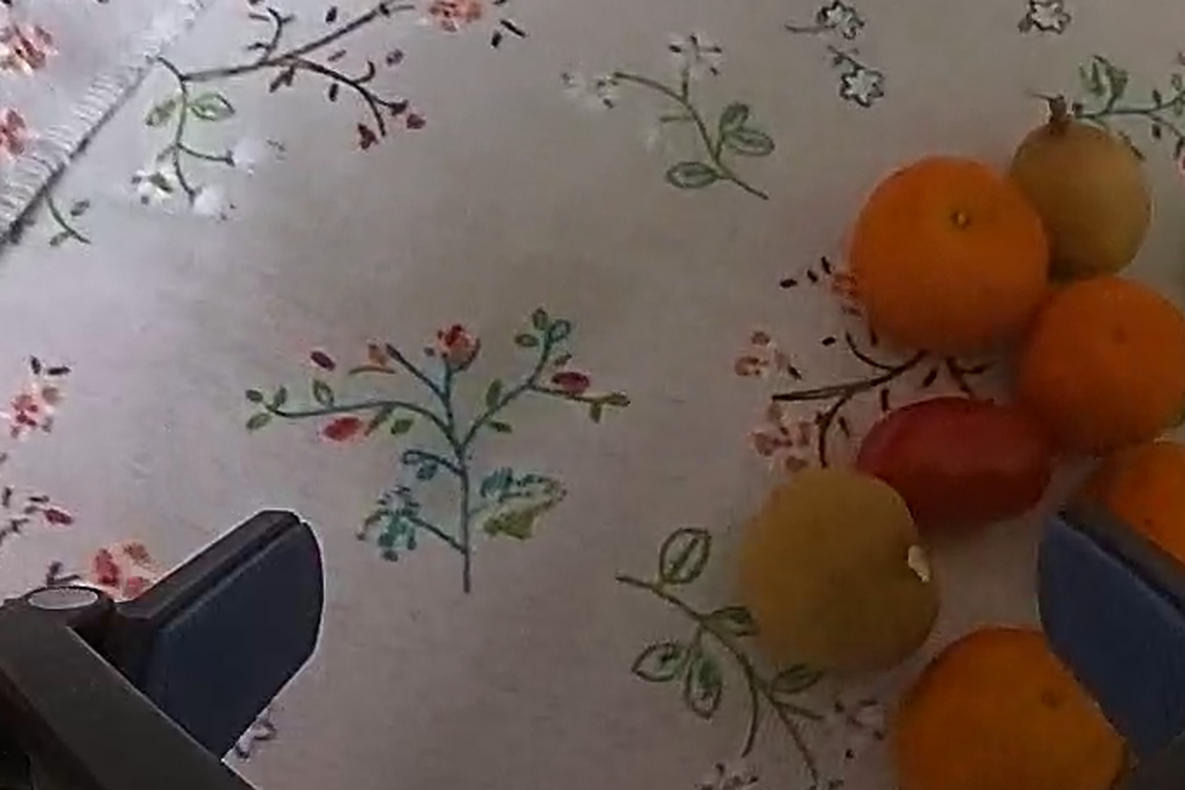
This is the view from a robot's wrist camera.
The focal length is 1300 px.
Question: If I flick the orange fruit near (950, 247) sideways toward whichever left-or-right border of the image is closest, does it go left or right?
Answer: right

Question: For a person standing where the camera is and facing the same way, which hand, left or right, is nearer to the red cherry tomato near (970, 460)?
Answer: right

